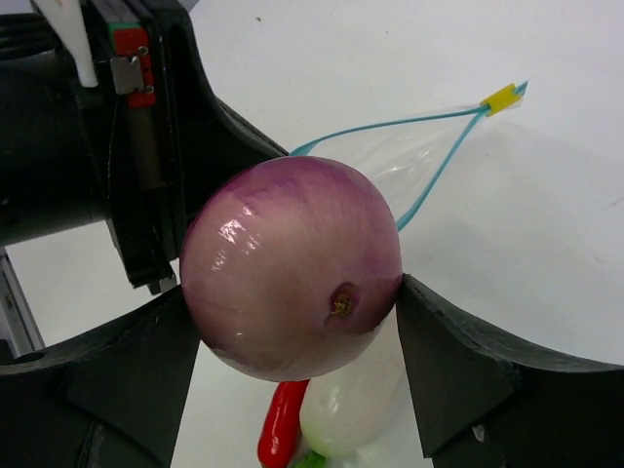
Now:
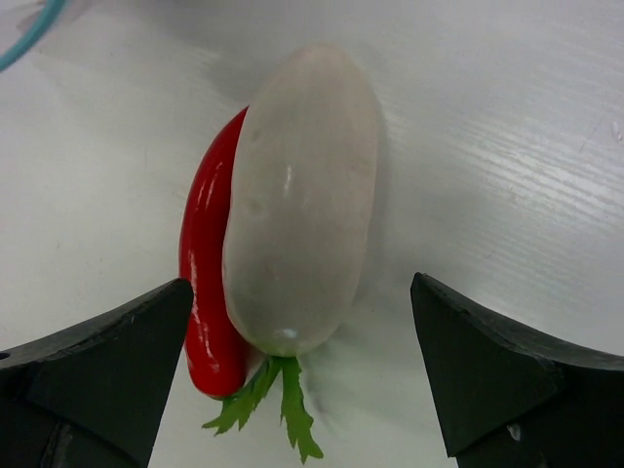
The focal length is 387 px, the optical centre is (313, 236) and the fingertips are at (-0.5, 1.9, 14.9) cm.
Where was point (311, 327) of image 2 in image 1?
[341, 440]
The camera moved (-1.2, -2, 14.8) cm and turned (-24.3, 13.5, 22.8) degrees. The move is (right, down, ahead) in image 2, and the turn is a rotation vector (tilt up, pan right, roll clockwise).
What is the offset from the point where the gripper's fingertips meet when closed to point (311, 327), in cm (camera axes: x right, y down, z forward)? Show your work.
Match in image 1: (341, 440)
Lens distortion: small
Without the rotation = (341, 440) rotated by (24.3, -13.5, -22.8) degrees = (290, 256)
Disparity in y = 256 - 327 = -71 px
Pixels from centre = 256 - 236 = 20 px
Depth = (focal length * move down - pixels from centre * move ahead) / disparity = (387 * (-2) - 20 * 14.8) / (-71) = (-774 - 296) / (-71) = -1070 / (-71) = 15.1 cm
Right of the camera = (x - centre x) * depth / focal length = (311 - 313) * 15.1 / 387 = -0.1 cm
Down from the camera = (y - centre y) * depth / focal length = (327 - 236) * 15.1 / 387 = 3.6 cm
From the fingertips = (right, down, depth) - fingertips = (-0.1, 3.6, 15.1) - (-0.5, 1.9, 14.9) = (0.4, 1.7, 0.2) cm
Between the fingers? maybe
